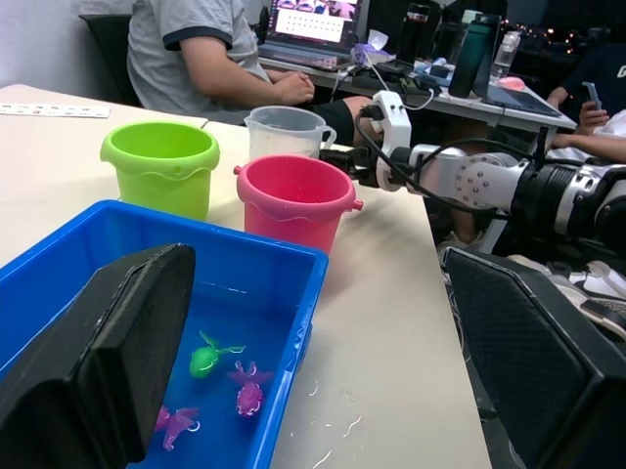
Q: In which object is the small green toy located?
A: In the blue tray
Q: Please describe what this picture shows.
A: The picture shows a light-coloured table with a blue tray of small toys, green and pink buckets and a clear jug, with a robotic arm and people in the background.
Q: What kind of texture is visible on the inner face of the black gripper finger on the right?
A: A fine, mesh-like texture
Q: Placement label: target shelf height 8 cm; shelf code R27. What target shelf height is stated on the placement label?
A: The stated target shelf height is 8 cm.
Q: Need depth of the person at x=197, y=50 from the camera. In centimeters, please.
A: 87.0 cm.
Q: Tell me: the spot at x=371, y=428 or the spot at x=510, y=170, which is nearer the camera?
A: The spot at x=371, y=428.
